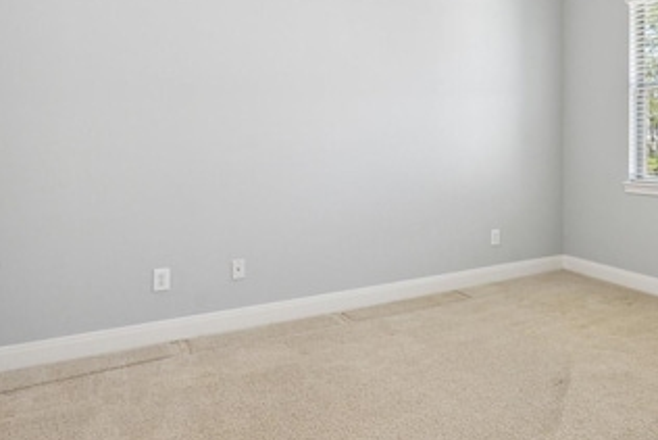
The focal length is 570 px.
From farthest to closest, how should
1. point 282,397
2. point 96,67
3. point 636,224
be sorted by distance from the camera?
point 636,224
point 96,67
point 282,397

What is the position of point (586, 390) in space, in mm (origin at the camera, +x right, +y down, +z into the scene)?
(1204, 802, 2522)

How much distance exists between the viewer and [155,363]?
10.9ft

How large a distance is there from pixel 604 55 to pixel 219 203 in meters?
3.12

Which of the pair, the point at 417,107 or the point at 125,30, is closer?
the point at 125,30

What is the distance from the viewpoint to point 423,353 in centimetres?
317

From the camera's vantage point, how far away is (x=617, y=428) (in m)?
2.17

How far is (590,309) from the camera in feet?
12.0

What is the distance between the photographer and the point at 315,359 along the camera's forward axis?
10.5 feet

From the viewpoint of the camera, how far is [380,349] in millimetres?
3291

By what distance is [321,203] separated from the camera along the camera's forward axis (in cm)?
393

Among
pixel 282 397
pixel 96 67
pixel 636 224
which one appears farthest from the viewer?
pixel 636 224

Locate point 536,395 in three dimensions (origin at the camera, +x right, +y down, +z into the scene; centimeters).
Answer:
(96, 81, 254)

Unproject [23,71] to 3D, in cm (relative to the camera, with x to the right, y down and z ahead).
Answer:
(-148, -76, 324)

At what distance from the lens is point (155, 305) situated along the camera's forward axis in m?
3.61

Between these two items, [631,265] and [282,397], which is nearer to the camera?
[282,397]

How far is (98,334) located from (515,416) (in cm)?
229

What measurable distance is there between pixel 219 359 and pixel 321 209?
1.15 metres

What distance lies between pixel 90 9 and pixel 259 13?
2.91 feet

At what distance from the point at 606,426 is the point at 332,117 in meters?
2.54

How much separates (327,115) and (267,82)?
1.46 feet

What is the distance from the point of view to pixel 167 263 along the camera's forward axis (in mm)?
3603

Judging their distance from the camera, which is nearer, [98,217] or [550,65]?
[98,217]
